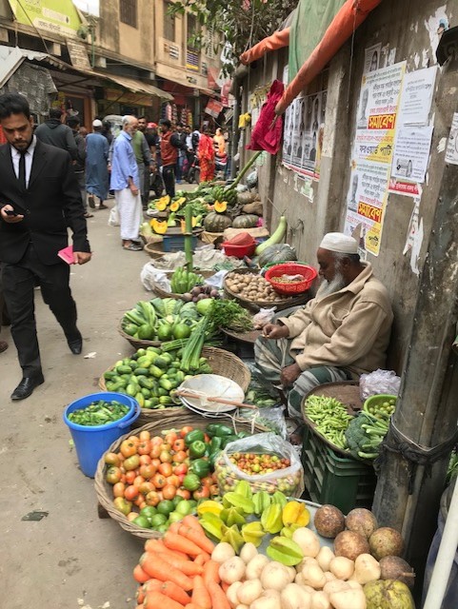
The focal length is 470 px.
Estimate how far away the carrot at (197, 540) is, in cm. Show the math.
Edge pixels: (180, 526), (213, 549)
Physical span ~ 17.8 cm
Apparent span = sqrt((213 - 180)**2 + (549 - 526)**2) = 40 px
Depth = focal length * physical span / apparent span = 470 * 17.8 / 40 = 209.2 cm
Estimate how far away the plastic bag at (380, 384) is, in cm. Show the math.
Edge pixels: (359, 384), (400, 384)
Physical span ~ 25.6 cm
Apparent span = 400 - 359 = 41 px
Depth = focal length * physical span / apparent span = 470 * 25.6 / 41 = 293.5 cm
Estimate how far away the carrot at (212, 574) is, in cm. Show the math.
Edge pixels: (209, 560), (209, 584)
Physical span ~ 9.8 cm
Apparent span = 584 - 560 = 24 px
Depth = focal length * physical span / apparent span = 470 * 9.8 / 24 = 191.9 cm
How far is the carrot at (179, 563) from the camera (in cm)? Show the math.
Edge pixels: (157, 552), (199, 574)
Physical span ~ 19.7 cm
Apparent span = sqrt((199 - 157)**2 + (574 - 552)**2) = 47 px
Depth = focal length * physical span / apparent span = 470 * 19.7 / 47 = 197.0 cm
